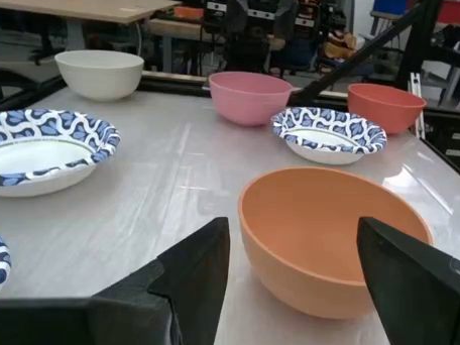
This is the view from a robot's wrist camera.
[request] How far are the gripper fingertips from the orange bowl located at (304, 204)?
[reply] My estimate: 22.7 cm.
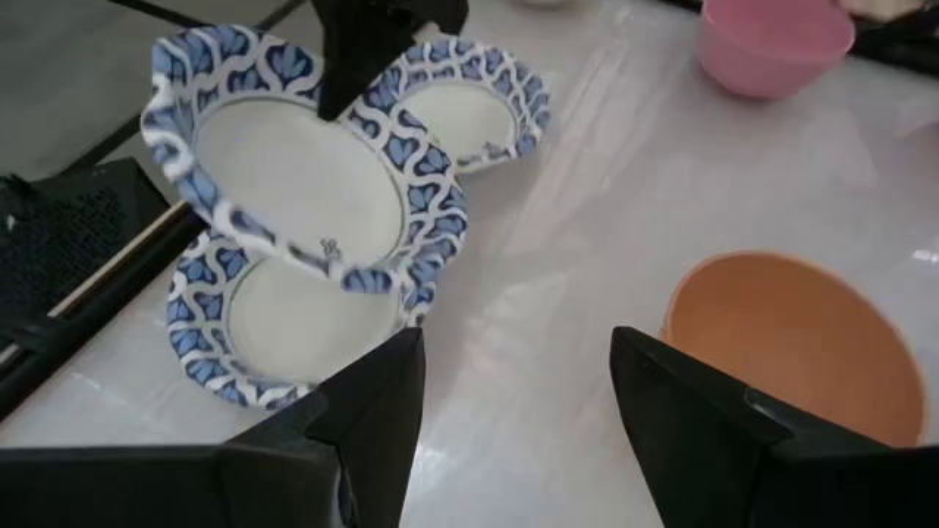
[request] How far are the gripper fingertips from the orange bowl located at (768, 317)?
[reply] My estimate: 32.8 cm.
